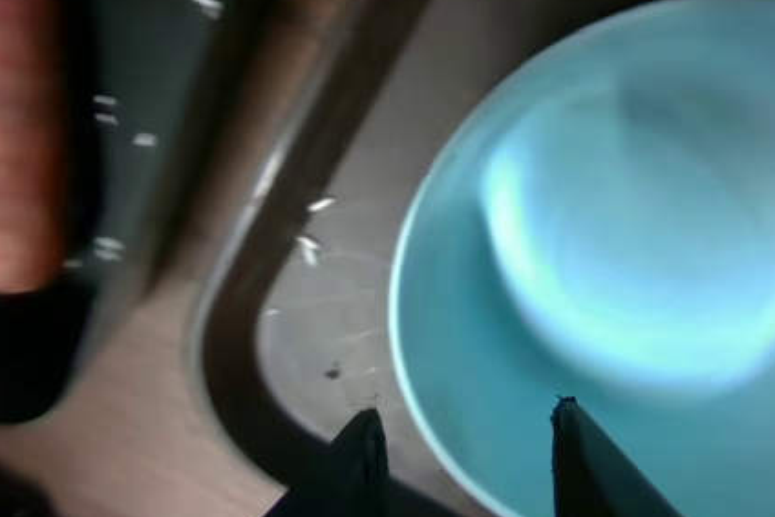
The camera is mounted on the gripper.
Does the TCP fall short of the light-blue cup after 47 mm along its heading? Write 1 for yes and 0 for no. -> 1
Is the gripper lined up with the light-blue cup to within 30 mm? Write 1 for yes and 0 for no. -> 0
